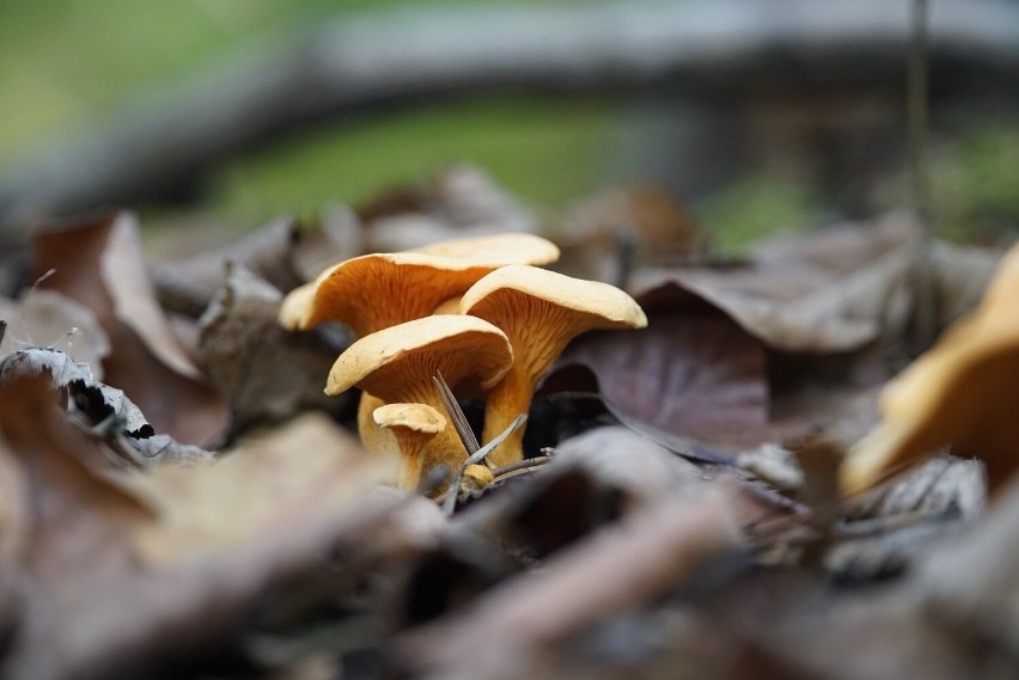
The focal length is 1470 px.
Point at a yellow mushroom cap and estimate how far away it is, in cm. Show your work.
Position in the image: (404, 282)
Edges: (280, 316), (553, 244)
Apparent span = sqrt((553 - 280)^2 + (316 - 244)^2) = 282 px
Physical span ≈ 4.9 cm
Depth = focal length * physical span / apparent span = 1470 * 4.9 / 282 = 25.5 cm
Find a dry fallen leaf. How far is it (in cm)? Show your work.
Position in the image: (810, 288)
Edges: (638, 291), (903, 279)
Apparent span = sqrt((903 - 638)^2 + (291 - 279)^2) = 265 px
Physical span ≈ 5.8 cm
Depth = focal length * physical span / apparent span = 1470 * 5.8 / 265 = 32.2 cm
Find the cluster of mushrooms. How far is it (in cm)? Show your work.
Position in the image: (452, 337)
Edges: (334, 366), (632, 298)
Apparent span = sqrt((632 - 334)^2 + (366 - 298)^2) = 306 px
Physical span ≈ 5.1 cm
Depth = focal length * physical span / apparent span = 1470 * 5.1 / 306 = 24.5 cm
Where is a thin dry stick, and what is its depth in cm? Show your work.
Position in the image: (476, 460)
Edges: (443, 509), (520, 414)
Apparent span = sqrt((520 - 443)^2 + (509 - 414)^2) = 122 px
Physical span ≈ 1.8 cm
Depth = focal length * physical span / apparent span = 1470 * 1.8 / 122 = 21.7 cm
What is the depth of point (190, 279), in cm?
31.0
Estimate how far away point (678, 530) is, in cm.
17.2
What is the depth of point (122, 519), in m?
0.184
